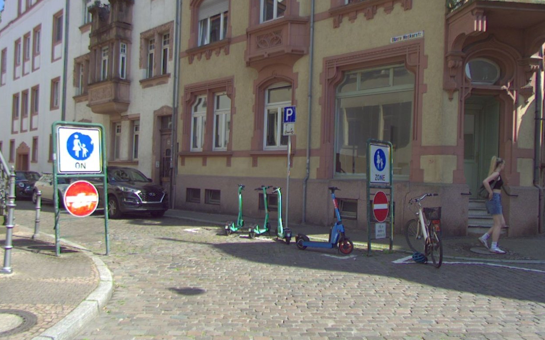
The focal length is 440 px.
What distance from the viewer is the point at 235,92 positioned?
1454cm

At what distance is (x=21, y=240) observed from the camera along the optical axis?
7952 millimetres

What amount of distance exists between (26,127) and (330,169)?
24.1 meters

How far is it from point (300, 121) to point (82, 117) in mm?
14322

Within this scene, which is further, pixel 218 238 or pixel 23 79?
pixel 23 79

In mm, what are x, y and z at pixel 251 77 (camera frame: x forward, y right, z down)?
(14107, -697, -2888)

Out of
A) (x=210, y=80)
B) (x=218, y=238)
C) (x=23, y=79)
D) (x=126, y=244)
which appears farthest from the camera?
(x=23, y=79)

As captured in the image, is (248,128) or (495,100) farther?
(248,128)

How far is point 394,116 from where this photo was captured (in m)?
16.6

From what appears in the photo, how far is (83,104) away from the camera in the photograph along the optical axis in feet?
72.6

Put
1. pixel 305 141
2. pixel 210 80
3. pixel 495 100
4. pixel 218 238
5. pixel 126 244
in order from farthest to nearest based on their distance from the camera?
pixel 210 80 > pixel 305 141 > pixel 495 100 > pixel 218 238 > pixel 126 244

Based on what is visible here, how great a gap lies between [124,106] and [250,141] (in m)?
7.86

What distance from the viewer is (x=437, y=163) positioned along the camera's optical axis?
1020cm

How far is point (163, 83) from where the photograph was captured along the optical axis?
1731cm

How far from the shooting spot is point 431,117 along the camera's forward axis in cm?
1031

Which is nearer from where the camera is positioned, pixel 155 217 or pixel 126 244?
pixel 126 244

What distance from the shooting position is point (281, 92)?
647 inches

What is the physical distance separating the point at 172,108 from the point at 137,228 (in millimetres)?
6618

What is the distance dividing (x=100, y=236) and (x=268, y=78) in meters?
6.90

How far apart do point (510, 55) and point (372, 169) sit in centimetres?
470

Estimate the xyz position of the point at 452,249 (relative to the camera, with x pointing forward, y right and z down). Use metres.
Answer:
(8.89, 3.53, 1.51)

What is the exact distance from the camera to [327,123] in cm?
1219

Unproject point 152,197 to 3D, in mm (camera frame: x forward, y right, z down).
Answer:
(13521, -3783, 839)
